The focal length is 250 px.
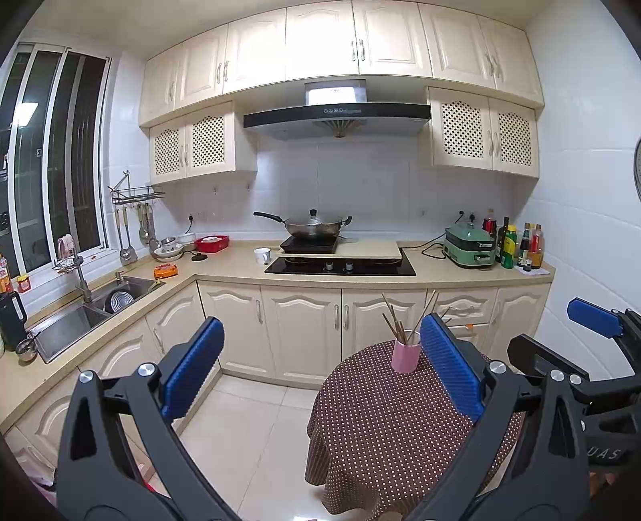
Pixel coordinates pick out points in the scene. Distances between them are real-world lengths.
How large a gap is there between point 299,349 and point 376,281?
0.574 meters

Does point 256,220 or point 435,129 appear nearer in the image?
point 435,129

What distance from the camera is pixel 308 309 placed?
117.6 cm

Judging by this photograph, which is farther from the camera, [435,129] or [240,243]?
[240,243]

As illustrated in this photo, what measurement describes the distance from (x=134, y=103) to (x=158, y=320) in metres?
1.445

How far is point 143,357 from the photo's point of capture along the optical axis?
0.782 metres

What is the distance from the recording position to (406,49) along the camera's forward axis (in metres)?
0.882

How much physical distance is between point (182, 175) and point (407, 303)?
151.6cm

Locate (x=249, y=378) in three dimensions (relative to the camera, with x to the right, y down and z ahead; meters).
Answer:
(-0.477, 0.857, 1.416)

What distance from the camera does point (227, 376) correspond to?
4.721 feet

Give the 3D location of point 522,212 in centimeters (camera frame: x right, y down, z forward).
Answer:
(135.2, -24.0, 125.3)

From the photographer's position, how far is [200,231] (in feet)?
5.923

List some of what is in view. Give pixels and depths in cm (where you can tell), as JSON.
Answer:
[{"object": "sink", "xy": [68, 325]}, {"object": "green cooker", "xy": [469, 249], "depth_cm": 111.1}, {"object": "pink cup", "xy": [406, 356], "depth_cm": 60.9}, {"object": "wok", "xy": [317, 229], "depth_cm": 127.8}, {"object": "brown dotted cloth", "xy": [385, 417], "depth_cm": 47.8}, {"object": "counter", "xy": [224, 273], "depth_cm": 123.9}]

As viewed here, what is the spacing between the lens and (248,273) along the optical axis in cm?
122.5

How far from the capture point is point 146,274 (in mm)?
1174

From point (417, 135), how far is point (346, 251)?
2.838ft

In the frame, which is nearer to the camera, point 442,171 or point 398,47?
point 398,47

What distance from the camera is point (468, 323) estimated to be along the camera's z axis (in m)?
1.067
